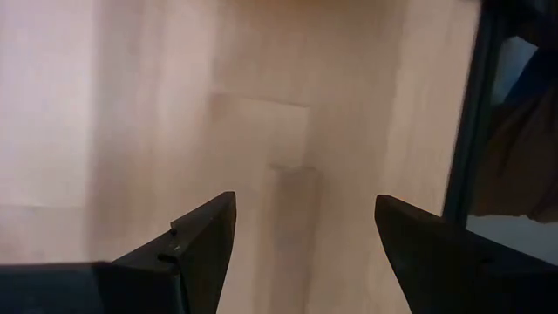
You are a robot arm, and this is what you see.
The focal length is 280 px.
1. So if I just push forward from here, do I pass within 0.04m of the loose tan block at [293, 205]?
yes
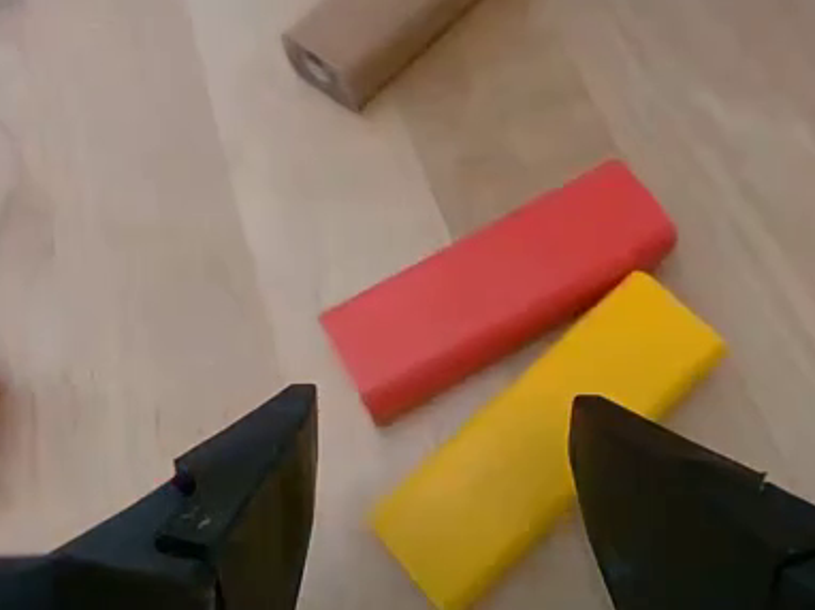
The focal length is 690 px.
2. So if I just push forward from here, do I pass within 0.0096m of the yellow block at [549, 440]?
no
